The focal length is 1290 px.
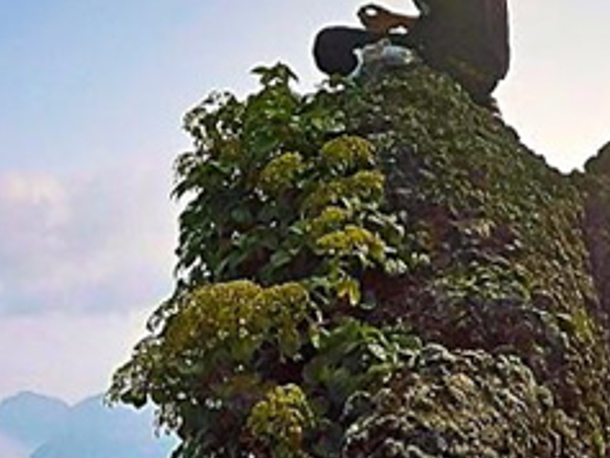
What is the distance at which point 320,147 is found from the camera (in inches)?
167

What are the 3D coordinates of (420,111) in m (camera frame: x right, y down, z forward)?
(0.43, -0.44, 4.90)

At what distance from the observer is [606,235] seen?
688 cm

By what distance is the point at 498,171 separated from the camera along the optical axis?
4.84 m

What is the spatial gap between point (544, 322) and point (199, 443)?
3.77ft

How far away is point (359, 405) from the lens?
290 centimetres

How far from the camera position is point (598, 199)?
23.2 ft

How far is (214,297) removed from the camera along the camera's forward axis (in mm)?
3104

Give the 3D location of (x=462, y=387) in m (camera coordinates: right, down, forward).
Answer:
(0.35, 0.36, 3.02)

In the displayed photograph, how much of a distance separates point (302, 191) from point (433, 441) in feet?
4.52

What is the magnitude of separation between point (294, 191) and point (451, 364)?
3.15 ft

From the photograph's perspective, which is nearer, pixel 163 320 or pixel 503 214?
pixel 163 320

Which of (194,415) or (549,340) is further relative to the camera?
(549,340)

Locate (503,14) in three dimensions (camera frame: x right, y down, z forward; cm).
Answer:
(99, -109, 667)

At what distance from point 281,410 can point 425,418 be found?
306mm

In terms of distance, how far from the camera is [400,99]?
498 centimetres

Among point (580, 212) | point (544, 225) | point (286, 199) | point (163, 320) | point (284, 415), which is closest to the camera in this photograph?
point (284, 415)

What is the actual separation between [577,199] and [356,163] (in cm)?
251

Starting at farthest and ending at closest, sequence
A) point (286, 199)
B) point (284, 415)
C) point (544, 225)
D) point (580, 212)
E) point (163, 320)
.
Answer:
point (580, 212), point (544, 225), point (286, 199), point (163, 320), point (284, 415)

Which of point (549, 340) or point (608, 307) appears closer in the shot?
point (549, 340)

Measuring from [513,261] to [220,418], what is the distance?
138 centimetres

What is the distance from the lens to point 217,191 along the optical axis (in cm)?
417

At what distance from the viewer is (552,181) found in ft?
19.0
